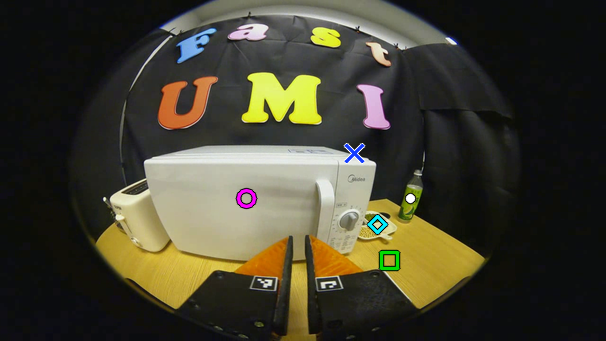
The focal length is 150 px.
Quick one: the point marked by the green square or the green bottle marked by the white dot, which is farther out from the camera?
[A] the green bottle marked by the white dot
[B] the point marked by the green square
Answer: A
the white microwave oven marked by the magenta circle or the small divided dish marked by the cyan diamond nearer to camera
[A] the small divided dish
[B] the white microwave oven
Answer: B
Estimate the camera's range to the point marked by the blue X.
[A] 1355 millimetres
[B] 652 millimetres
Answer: B
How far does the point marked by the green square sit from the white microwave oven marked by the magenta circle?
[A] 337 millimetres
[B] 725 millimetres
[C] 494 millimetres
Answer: A
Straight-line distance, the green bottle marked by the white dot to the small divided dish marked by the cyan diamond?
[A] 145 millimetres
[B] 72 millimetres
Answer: A
